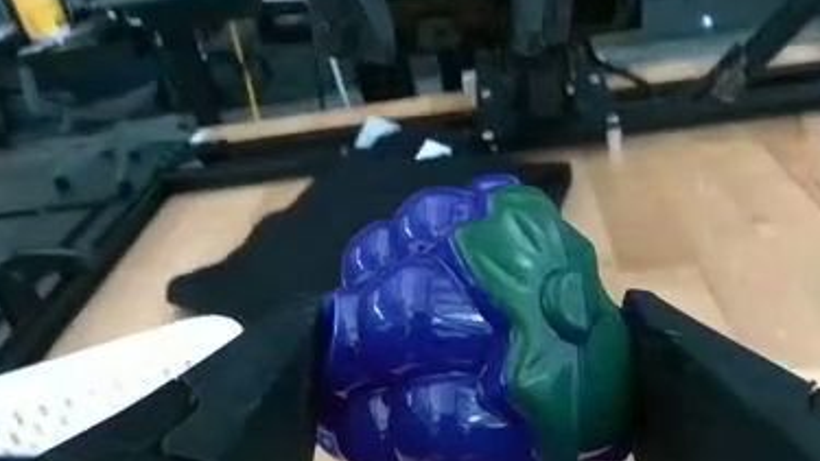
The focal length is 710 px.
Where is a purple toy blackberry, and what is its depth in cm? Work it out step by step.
Position in the image: (477, 339)
Endpoints: (324, 356), (630, 356)
Span in pixels = 630 - 324 = 306 px
True span ≈ 3.9 cm
Distance from the camera = focal length * true span / span in pixels = 710 * 3.9 / 306 = 9.0 cm
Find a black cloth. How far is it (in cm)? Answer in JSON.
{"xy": [283, 263], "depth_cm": 49.7}
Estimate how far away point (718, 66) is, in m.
0.60
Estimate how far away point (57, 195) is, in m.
2.99
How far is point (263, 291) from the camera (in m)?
0.47
